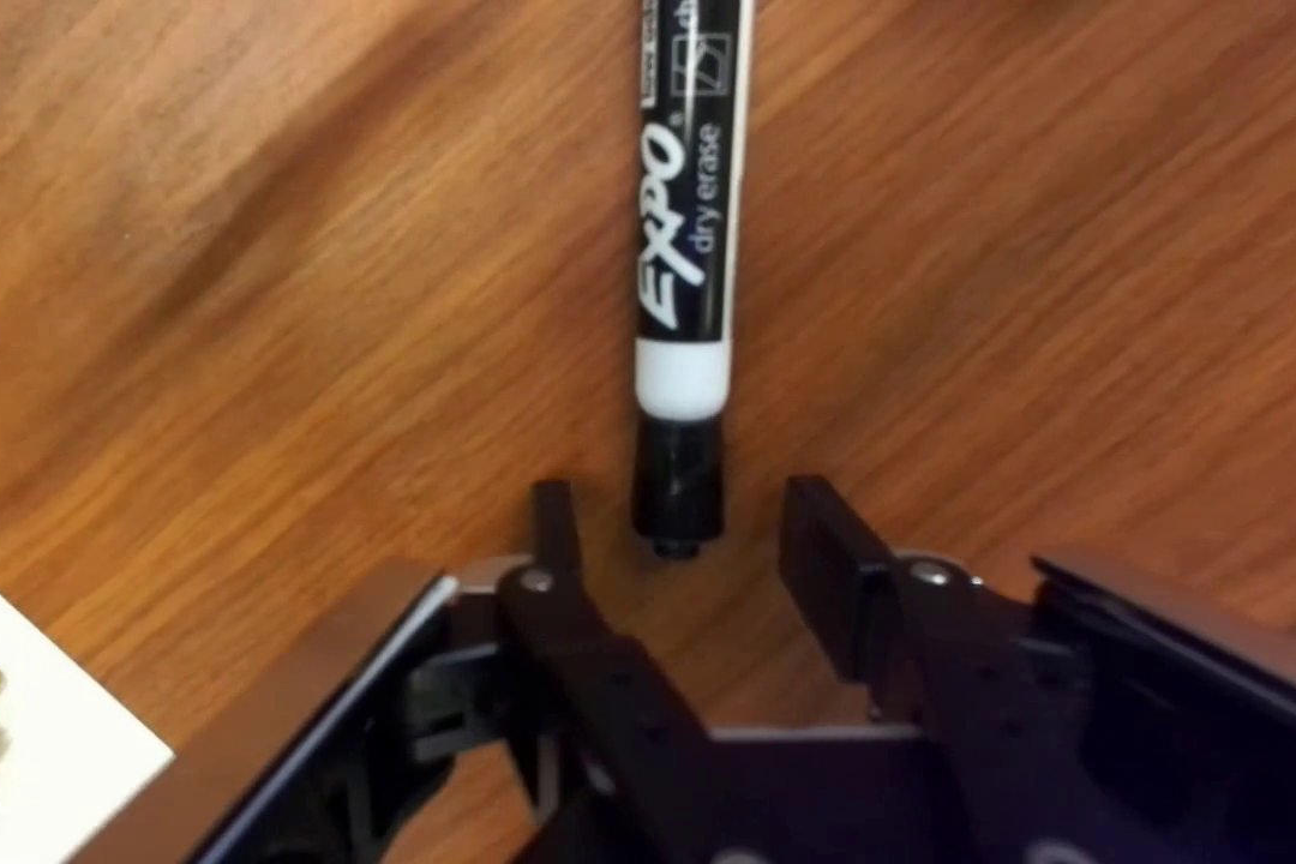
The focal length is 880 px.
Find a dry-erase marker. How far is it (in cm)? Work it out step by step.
Position in the image: (688, 181)
Edges: (635, 275), (735, 281)
Span in the image = sqrt((735 - 635)^2 + (281 - 275)^2) = 100 px
Real span ≈ 1.8 cm
Distance = focal length * real span / span in the image = 880 * 1.8 / 100 = 15.8 cm
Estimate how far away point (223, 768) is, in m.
0.09
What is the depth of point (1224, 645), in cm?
10.1
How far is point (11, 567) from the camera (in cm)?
18.7
